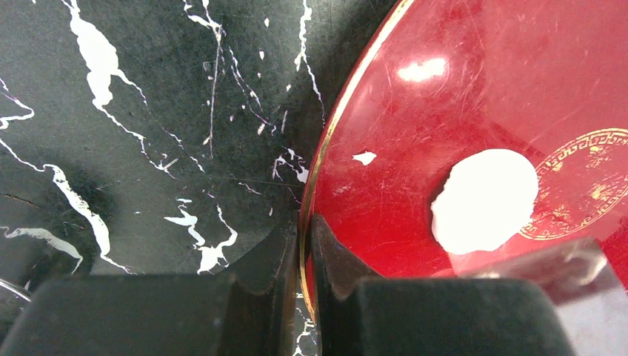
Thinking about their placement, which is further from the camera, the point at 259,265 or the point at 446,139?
the point at 446,139

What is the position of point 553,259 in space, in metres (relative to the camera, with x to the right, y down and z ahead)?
(0.151, 0.048, 0.194)

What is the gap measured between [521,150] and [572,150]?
28mm

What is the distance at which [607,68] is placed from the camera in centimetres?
13.1

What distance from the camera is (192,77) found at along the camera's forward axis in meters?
0.111

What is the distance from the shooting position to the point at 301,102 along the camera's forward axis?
0.122m

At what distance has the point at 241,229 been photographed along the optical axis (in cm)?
15.1

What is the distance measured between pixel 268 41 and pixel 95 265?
0.418 feet

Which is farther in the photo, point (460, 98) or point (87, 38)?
point (460, 98)

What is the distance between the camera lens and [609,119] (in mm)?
146

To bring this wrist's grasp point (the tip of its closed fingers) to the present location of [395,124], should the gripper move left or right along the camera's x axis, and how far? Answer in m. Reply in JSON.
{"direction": "right", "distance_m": 0.037}

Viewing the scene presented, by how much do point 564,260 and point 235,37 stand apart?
0.225 meters

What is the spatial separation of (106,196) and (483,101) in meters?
0.159

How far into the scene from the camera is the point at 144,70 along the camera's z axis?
10.7 cm

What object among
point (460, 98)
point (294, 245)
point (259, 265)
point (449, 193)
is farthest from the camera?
point (449, 193)

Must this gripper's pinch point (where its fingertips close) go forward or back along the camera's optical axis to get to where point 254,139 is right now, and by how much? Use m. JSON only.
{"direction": "back", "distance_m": 0.022}

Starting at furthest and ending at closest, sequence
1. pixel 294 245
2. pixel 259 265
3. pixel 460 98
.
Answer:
pixel 460 98
pixel 294 245
pixel 259 265

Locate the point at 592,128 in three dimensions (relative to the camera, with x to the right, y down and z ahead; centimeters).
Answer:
(13.2, -2.4, 14.7)

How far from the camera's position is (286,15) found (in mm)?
105

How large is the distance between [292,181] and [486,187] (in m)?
0.093

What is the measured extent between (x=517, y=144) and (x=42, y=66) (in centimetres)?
18.6

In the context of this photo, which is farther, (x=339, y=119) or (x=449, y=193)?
(x=449, y=193)

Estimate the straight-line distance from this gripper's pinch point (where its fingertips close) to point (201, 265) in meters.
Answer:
0.057

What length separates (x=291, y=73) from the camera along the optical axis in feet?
0.380

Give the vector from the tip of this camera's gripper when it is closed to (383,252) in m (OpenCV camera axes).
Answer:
(0.042, 0.020, 0.019)

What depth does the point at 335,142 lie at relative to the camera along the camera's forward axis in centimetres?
12.8

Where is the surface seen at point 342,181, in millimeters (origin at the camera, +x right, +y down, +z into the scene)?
(15, 0, 139)
